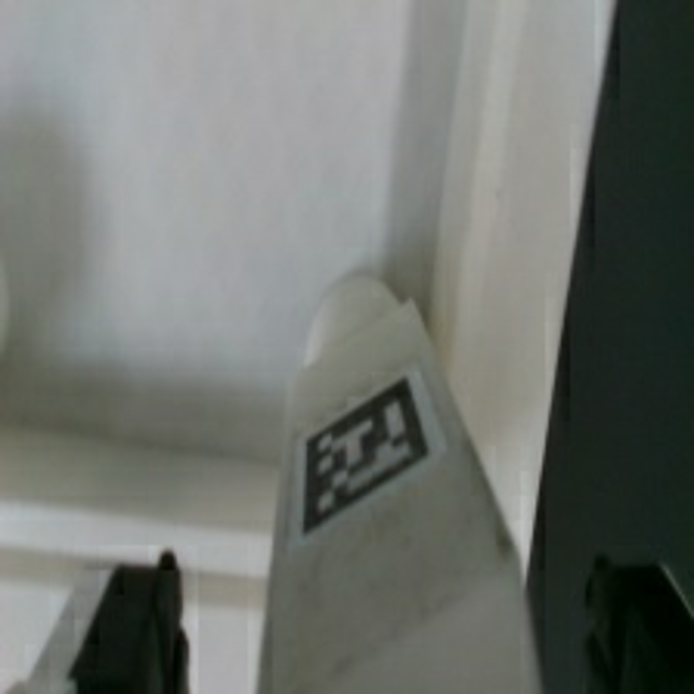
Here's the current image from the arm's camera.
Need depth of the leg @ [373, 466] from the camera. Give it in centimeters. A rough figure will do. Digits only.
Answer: 8
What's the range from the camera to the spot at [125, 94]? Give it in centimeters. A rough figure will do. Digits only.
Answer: 13
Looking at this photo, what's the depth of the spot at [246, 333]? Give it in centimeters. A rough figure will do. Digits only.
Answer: 14
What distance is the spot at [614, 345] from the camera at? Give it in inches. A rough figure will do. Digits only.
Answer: 6
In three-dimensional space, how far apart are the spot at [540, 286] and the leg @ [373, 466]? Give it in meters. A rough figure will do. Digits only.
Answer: 0.06
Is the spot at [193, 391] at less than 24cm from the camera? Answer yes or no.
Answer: Yes
